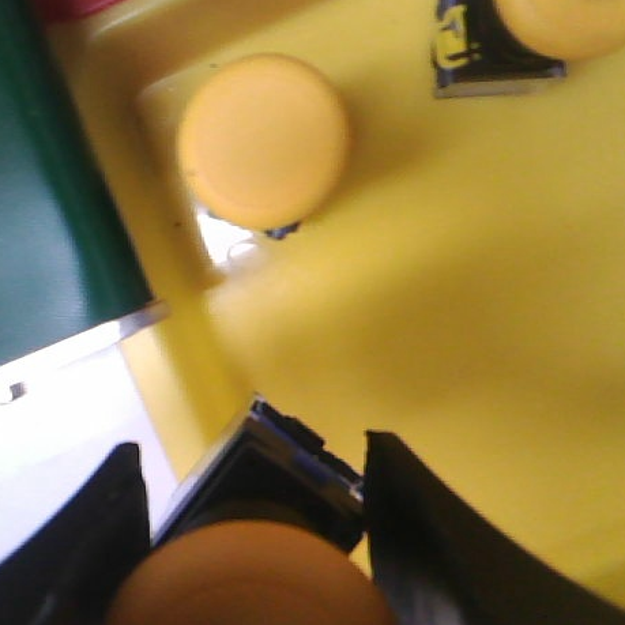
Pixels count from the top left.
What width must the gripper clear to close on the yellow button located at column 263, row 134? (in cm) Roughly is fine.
4 centimetres

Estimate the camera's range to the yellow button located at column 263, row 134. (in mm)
148 millimetres

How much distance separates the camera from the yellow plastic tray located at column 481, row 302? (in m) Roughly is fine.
0.22 metres

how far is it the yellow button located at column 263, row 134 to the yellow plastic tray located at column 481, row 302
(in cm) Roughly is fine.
11 centimetres

